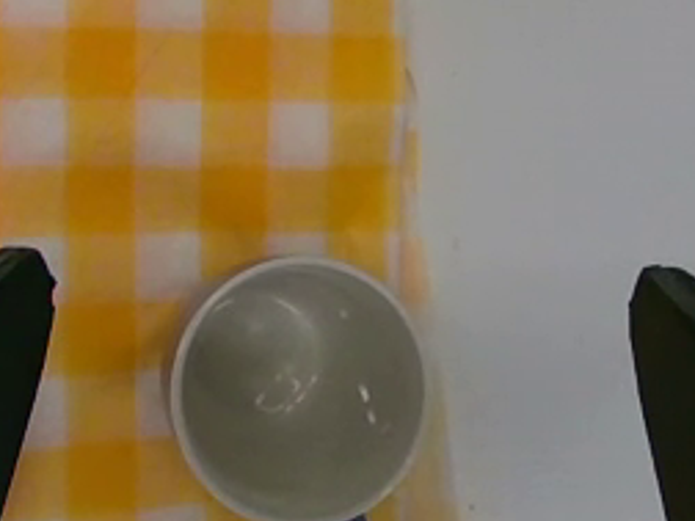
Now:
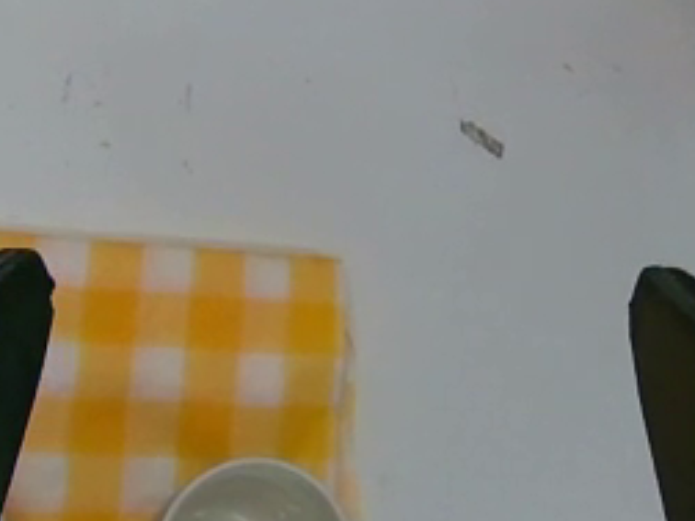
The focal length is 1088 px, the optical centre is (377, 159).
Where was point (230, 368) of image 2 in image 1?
[260, 121]
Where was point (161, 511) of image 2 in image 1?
[184, 305]
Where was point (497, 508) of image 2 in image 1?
[593, 273]
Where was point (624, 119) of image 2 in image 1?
out of view
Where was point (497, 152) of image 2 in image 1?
out of view
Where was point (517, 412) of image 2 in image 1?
[616, 157]
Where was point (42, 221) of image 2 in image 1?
out of view
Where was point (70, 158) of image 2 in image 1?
out of view
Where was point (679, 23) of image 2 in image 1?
out of view
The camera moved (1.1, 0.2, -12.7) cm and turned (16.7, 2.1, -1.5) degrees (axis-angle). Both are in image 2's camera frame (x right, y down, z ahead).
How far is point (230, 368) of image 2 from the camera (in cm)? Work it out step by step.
Match in image 1: (260, 121)
Lens distortion: small
With the camera's turn undone = (260, 121) rotated by (-16.7, -2.1, 1.5) degrees = (211, 441)
Disparity in y = 441 − 368 = 73 px
Pixels from centre = 441 − 159 = 282 px
Depth = (focal length × move down − pixels from centre × move ahead) ÷ disparity = (1088 × 0.2 − 282 × (-12.7)) ÷ 73 = (217.6 − (-3581.4)) ÷ 73 = 3799 ÷ 73 = 52.0 cm
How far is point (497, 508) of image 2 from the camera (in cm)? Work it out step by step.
Match in image 1: (593, 273)
Lens distortion: small
With the camera's turn undone = (593, 273) rotated by (-16.7, -2.1, 1.5) degrees = (559, 617)
Disparity in y = 617 − 508 = 109 px
Pixels from centre = 617 − 159 = 458 px
Depth = (focal length × move down − pixels from centre × move ahead) ÷ disparity = (1088 × 0.2 − 458 × (-12.7)) ÷ 109 = (217.6 − (-5816.6)) ÷ 109 = 6034.2 ÷ 109 = 55.4 cm
